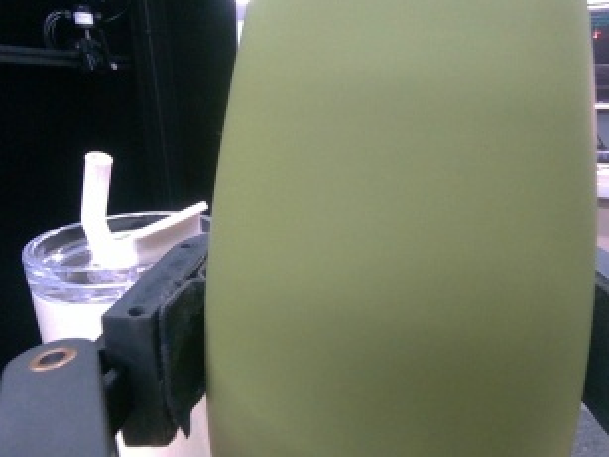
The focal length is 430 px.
Say the depth of the spot at (145, 64).

4.0 feet

Let me know whether the tumbler near (104, 277) is farther from the camera than 0.31 feet. Answer yes or no.

Yes

Say the depth of the spot at (127, 26).

4.0 feet

If you stretched a string from the bottle near (407, 217) straight to the tumbler near (104, 277), how long would it be?

0.6 feet

Depth of the spot at (40, 225) from the viewer?

3.9 feet

Out of the bottle near (407, 217) and the spot at (207, 32), which one is the farther away?

The spot at (207, 32)

Judging from the image, how far is the spot at (185, 44) from the spot at (40, 225)?

2.1 feet

